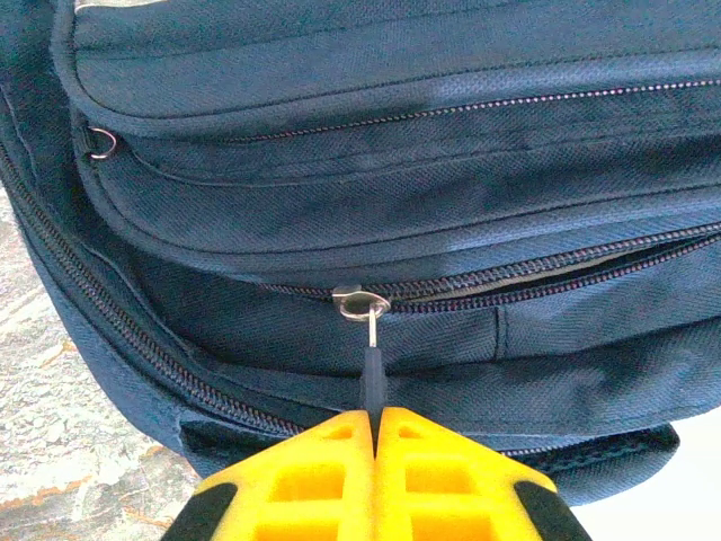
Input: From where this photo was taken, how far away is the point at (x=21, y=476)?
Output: Seen from the camera, the point at (x=21, y=476) lies at a depth of 6.3 inches.
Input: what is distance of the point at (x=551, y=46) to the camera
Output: By my estimate, the point at (x=551, y=46) is 3.8 inches from the camera.
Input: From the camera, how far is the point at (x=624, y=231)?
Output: In this image, the depth of the point at (x=624, y=231) is roughly 4.2 inches.
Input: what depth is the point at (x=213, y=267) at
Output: The range from the camera to the point at (x=213, y=267) is 4.3 inches.
